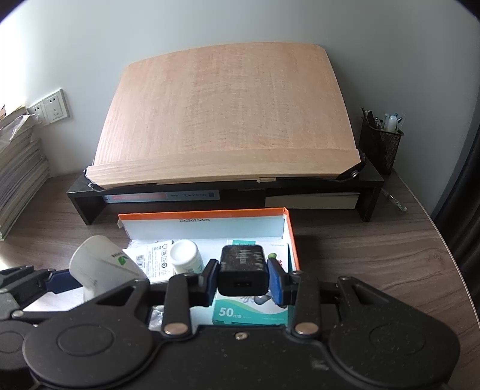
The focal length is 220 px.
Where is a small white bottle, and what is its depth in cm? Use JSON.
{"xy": [184, 257], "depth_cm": 20.9}
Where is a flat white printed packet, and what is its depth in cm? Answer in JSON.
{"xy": [153, 260], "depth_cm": 24.4}
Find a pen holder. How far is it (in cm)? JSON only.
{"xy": [379, 144], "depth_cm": 35.9}
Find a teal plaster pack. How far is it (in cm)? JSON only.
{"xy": [249, 312], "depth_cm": 18.9}
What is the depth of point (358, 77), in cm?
34.6
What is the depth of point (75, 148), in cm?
46.9
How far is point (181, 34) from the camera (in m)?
0.310
